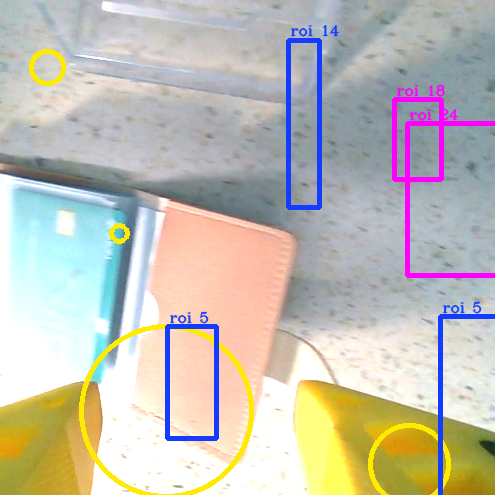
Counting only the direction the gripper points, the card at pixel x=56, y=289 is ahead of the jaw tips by 9 cm.
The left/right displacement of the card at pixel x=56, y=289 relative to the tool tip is 6 cm to the left.
